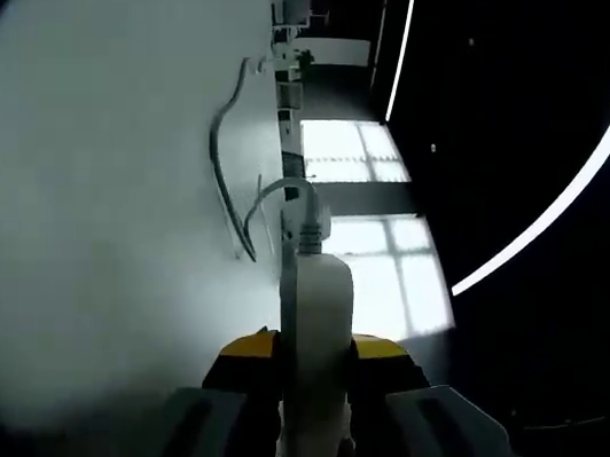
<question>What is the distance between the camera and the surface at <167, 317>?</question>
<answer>12 centimeters</answer>
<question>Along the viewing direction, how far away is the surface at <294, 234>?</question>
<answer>114 centimeters</answer>
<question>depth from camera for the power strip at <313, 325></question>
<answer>9 centimeters</answer>
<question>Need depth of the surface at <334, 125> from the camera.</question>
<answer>428 centimeters</answer>
